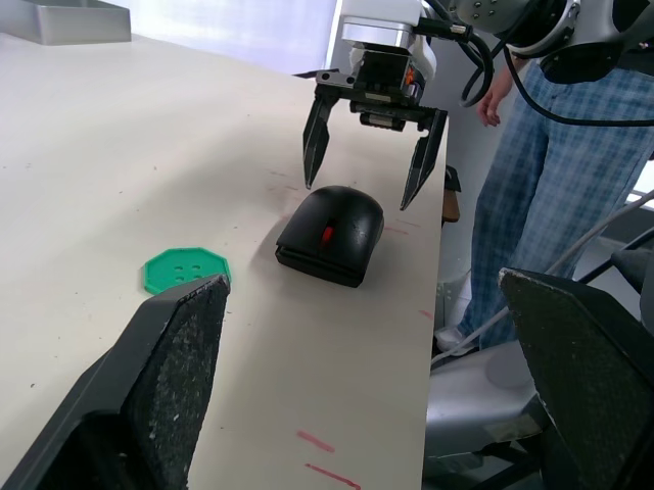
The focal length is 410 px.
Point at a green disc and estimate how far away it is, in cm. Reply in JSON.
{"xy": [178, 265], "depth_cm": 22.8}
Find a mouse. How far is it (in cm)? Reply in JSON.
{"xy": [328, 240], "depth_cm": 25.0}
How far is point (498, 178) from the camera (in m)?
0.946
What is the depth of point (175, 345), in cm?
7.0
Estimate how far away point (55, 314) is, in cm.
18.6
